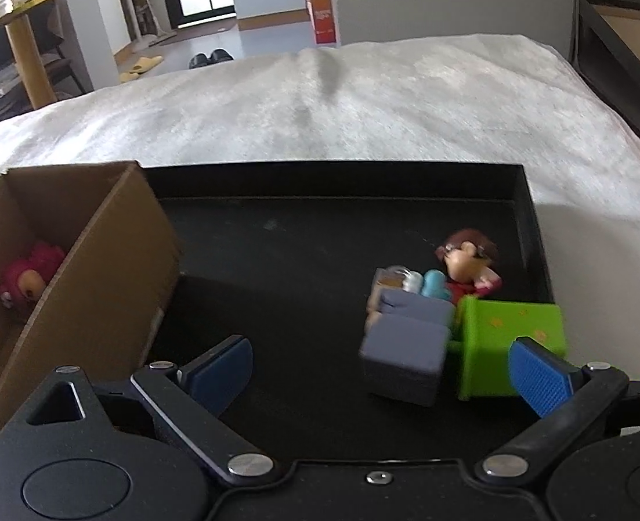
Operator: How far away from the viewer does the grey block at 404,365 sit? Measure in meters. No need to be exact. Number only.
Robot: 0.19
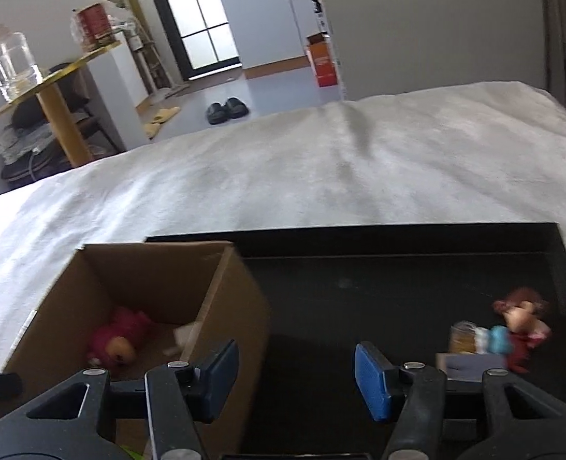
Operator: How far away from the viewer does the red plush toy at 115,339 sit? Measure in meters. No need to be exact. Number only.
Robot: 0.28
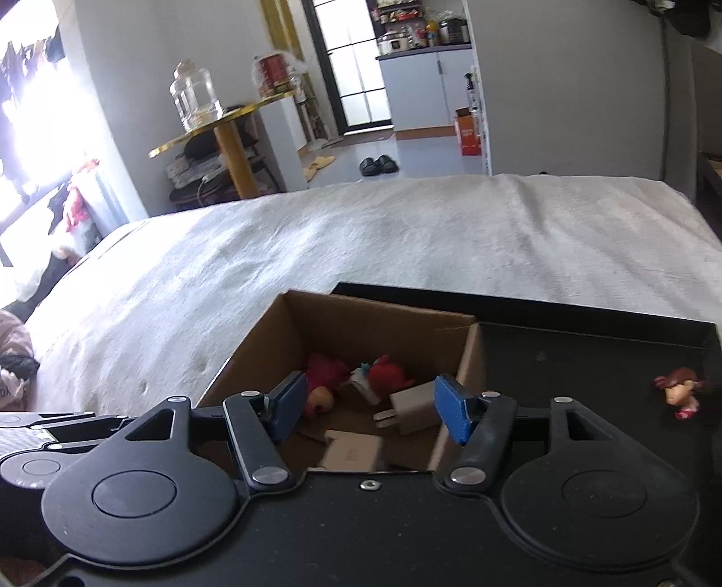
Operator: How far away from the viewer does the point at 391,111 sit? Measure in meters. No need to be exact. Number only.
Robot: 2.49
